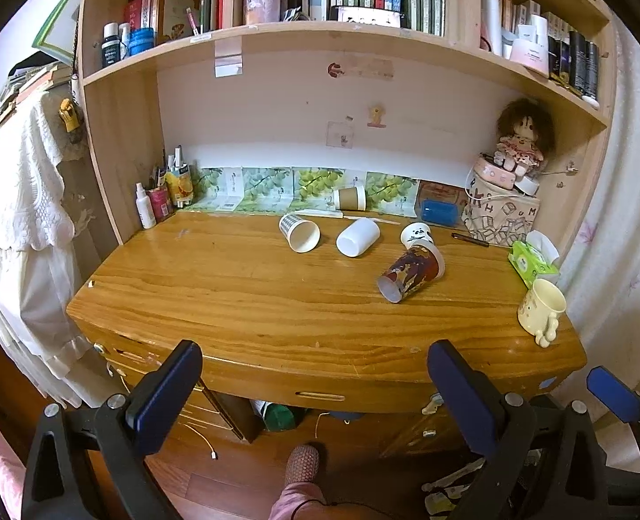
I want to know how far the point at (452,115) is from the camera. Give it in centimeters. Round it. About 62 cm from the camera.
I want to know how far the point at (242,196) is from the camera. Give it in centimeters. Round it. About 83 cm from the camera.
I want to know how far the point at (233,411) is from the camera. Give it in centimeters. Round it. About 70 cm from the camera.
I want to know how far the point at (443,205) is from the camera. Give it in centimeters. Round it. About 71 cm from the camera.
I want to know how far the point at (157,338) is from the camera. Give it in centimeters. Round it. About 40 cm from the camera.
